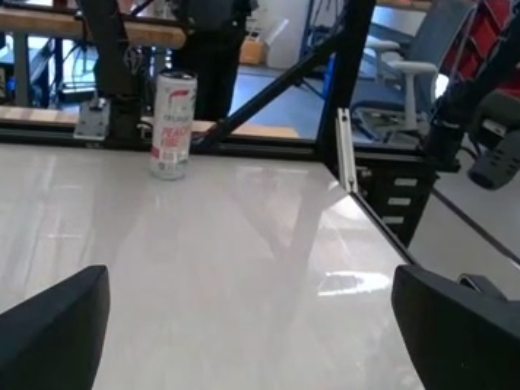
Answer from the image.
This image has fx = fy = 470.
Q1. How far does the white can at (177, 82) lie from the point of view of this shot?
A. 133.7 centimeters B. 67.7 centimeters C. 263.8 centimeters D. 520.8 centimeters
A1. B

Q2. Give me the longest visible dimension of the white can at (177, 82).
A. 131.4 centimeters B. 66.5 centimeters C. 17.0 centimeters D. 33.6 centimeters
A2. C

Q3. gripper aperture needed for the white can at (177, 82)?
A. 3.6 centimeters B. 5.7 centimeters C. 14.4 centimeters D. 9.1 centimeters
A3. B

